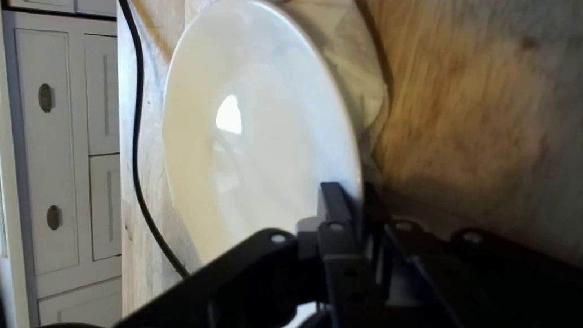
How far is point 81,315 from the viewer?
1.368m

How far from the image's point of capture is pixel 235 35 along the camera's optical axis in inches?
8.17

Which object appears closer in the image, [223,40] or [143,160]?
[223,40]

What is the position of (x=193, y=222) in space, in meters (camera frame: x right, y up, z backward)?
(-0.063, -0.038, -0.265)

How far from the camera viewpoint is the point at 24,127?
109.5cm

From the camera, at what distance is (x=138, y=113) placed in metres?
0.348

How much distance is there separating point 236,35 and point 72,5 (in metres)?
1.129

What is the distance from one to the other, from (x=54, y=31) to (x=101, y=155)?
0.383 m

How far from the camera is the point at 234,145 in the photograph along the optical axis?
240 millimetres

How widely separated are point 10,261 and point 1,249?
97 millimetres

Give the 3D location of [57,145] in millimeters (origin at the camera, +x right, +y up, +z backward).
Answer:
(-679, 54, -1170)

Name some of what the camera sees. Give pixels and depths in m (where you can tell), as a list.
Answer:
- black cord (135, 125)
- white saucer plate (270, 107): 0.211 m

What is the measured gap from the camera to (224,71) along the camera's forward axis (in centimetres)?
22.7

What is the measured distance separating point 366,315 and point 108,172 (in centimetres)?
136.5

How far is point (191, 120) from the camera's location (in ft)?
0.834

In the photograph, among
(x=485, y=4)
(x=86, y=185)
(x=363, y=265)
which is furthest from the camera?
(x=86, y=185)

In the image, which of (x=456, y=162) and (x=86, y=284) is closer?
(x=456, y=162)

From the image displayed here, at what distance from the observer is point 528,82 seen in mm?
126
